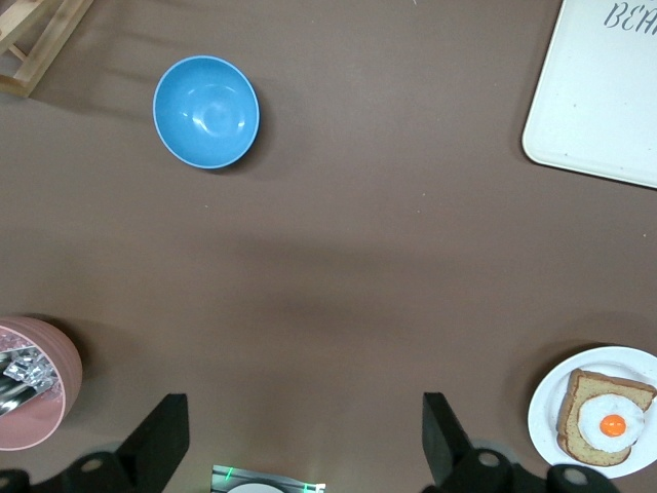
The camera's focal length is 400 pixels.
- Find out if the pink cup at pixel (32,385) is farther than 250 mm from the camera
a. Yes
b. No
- a
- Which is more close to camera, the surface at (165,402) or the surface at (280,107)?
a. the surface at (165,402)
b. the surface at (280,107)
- a
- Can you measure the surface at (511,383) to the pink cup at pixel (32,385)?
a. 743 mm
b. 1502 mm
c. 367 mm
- a
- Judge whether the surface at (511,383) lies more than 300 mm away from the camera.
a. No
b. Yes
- b
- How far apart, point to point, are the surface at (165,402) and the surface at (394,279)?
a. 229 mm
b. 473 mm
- b
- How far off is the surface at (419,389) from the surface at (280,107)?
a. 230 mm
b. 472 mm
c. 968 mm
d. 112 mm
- b
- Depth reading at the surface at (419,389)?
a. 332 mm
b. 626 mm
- b
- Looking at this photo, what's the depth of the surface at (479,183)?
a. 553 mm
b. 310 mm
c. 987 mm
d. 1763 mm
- a
